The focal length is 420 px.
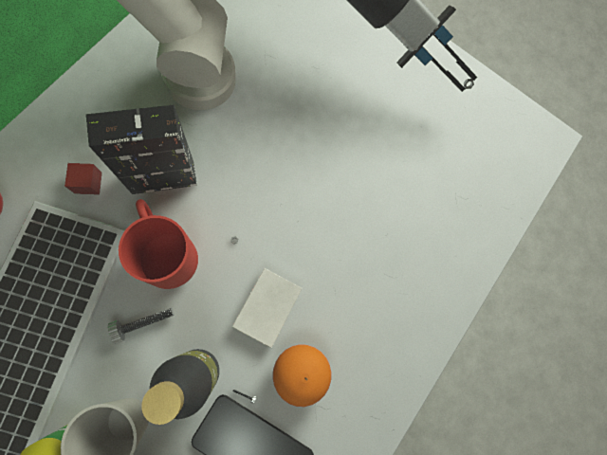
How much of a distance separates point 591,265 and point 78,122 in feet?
5.971

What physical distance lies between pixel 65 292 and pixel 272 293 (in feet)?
0.878

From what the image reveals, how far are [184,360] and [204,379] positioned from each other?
1.09 inches

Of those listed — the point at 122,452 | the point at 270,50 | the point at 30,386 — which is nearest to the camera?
the point at 122,452

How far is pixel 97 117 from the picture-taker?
1.456 feet

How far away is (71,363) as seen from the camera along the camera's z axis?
0.533 m

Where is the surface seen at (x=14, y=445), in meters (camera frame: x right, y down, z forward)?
(-0.343, 0.259, 0.498)

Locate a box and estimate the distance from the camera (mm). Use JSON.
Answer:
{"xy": [267, 307], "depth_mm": 565}

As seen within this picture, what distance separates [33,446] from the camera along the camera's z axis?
431 millimetres

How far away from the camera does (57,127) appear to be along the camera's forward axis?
0.608 meters

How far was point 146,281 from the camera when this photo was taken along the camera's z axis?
1.580 ft

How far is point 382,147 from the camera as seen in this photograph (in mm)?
666

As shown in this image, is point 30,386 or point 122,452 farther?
point 30,386

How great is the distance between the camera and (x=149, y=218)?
49.9 cm

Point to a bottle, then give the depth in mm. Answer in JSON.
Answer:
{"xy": [180, 387], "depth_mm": 358}

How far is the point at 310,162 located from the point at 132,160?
0.263 meters

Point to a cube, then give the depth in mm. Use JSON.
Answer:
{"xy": [82, 178], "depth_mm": 562}

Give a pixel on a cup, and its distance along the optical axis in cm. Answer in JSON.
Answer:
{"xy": [105, 429], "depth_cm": 51.6}

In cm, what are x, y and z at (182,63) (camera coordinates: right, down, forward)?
(-15.6, -21.1, 54.0)

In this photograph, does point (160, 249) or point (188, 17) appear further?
point (160, 249)

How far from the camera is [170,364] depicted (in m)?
0.414
